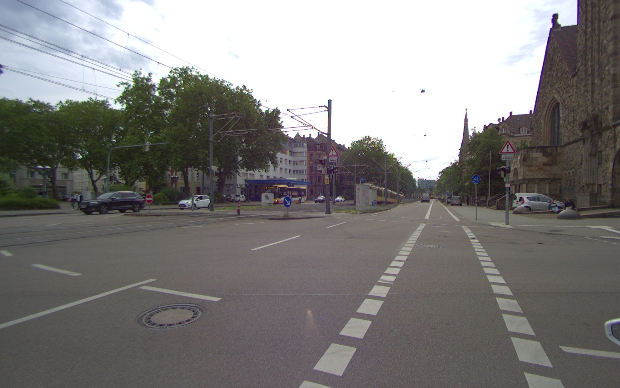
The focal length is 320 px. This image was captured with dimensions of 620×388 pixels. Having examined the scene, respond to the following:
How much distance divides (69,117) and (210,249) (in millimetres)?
64683

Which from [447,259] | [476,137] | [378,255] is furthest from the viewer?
[476,137]

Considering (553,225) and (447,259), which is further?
(553,225)

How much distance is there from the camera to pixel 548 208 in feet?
87.2

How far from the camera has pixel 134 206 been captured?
25842mm

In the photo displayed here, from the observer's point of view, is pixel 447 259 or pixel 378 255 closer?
pixel 447 259

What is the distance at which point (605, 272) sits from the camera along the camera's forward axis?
6.17 metres

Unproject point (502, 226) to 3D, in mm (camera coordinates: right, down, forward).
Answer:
(9526, 1430, 15948)

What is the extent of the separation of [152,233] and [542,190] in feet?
131

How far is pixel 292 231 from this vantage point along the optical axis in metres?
11.7

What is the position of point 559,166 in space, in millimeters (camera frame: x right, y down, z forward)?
(26927, -3124, 34587)

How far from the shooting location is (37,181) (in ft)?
240

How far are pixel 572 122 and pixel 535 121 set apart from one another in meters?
12.3

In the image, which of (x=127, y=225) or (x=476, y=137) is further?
(x=476, y=137)

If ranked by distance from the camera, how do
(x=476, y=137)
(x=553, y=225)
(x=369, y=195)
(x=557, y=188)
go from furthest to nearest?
(x=476, y=137), (x=557, y=188), (x=369, y=195), (x=553, y=225)

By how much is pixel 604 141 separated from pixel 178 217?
32.3 m

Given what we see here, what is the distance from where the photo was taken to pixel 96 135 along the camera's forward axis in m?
60.2

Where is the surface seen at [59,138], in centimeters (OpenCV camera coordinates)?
(-4718, -1042, 5926)

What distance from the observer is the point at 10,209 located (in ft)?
82.4

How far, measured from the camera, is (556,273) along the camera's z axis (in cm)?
592

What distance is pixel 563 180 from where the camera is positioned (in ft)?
112

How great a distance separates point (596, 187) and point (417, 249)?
28722 mm

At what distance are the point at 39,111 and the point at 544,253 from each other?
70.2 metres
